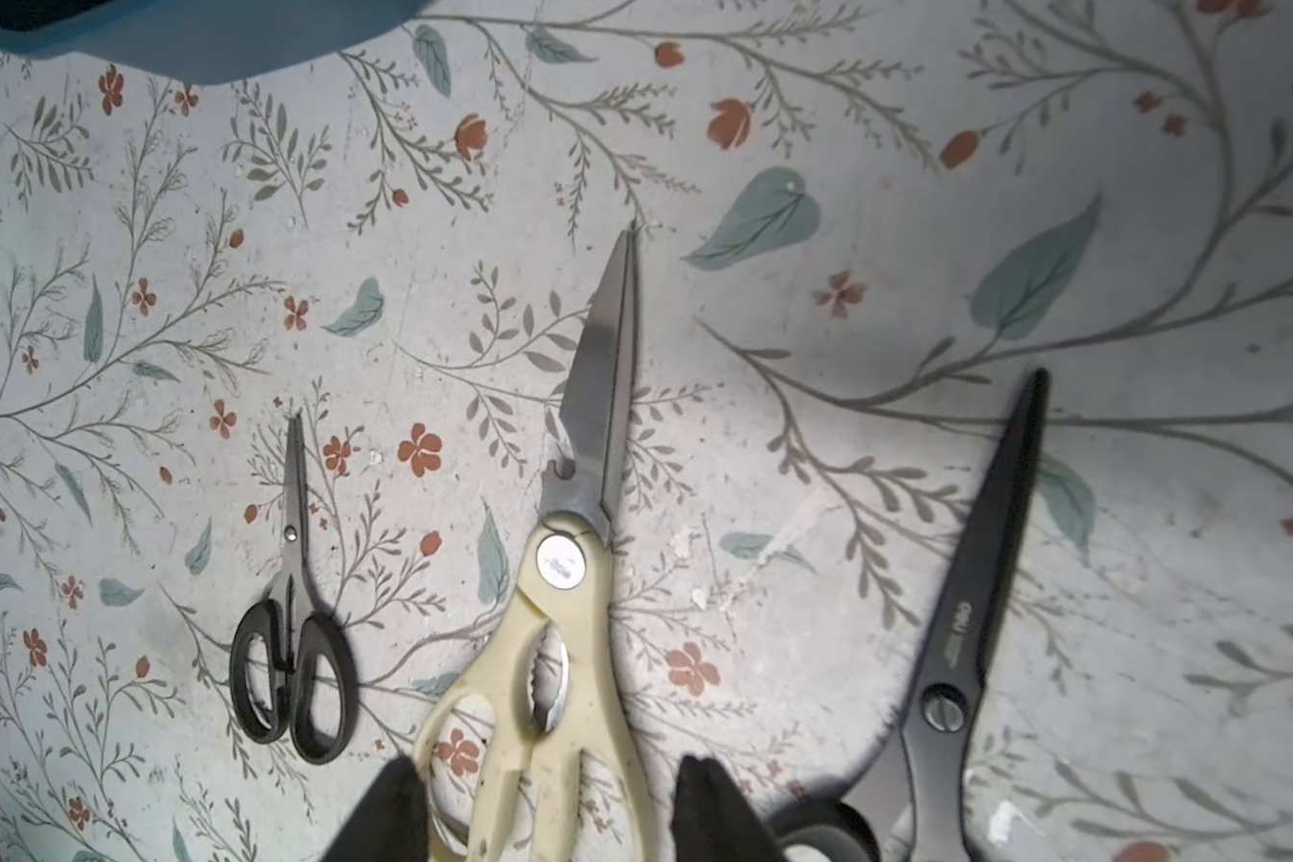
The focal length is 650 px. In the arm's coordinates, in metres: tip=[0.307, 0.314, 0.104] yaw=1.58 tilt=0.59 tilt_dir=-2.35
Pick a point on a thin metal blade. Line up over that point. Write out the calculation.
Thin metal blade: at (597, 401)
Going straight down, the gripper lands at: (707, 599)
Gap right in the picture ≈ -0.031 m
Gap up in the picture ≈ 0.050 m
Picture right, in the arm's axes = (cos(yaw), sin(yaw)) = (cos(1.58), sin(1.58)) = (-0.009, 1.000)
Picture up, in the arm's axes = (-sin(yaw), cos(yaw)) = (-1.000, -0.009)
Move = gap right × picture right + gap up × picture up = -0.031 × (-0.009, 1.000) + 0.050 × (-1.000, -0.009) = (-0.050, -0.031) m
Goal = tip + move = (0.307, 0.314) + (-0.050, -0.031) = (0.257, 0.283) m
Distance to move = √((-0.050)² + (-0.031)²) = 0.059 m
Lined up before moving (within 0.02 m)? 0.059 ≥ 0.02, so no
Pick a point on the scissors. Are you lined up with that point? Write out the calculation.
Scissors: at (564, 579)
Going straight down, the gripper lands at: (707, 599)
Gap right in the picture ≈ -0.038 m
Gap up in the picture ≈ 0.003 m
Picture right, in the arm's axes = (cos(yaw), sin(yaw)) = (cos(1.58), sin(1.58)) = (-0.009, 1.000)
Picture up, in the arm's axes = (-sin(yaw), cos(yaw)) = (-1.000, -0.009)
Move = gap right × picture right + gap up × picture up = -0.038 × (-0.009, 1.000) + 0.003 × (-1.000, -0.009) = (-0.003, -0.038) m
Goal = tip + move = (0.307, 0.314) + (-0.003, -0.038) = (0.304, 0.276) m
Distance to move = √((-0.003)² + (-0.038)²) = 0.038 m
Lined up (within 0.02 m)? 0.038 ≥ 0.02, so no
